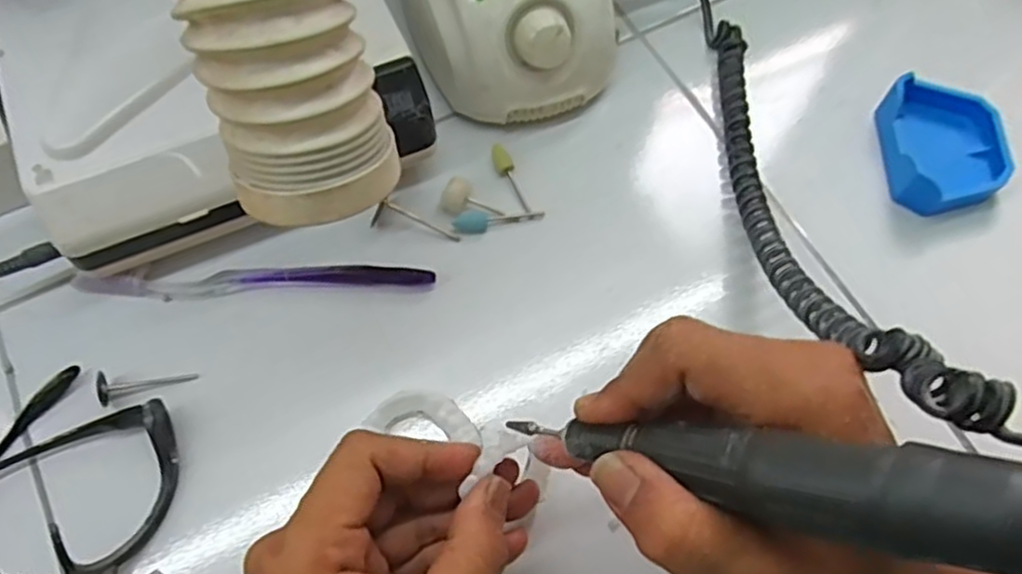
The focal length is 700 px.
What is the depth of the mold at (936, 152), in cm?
39.4
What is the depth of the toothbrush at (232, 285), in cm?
36.7
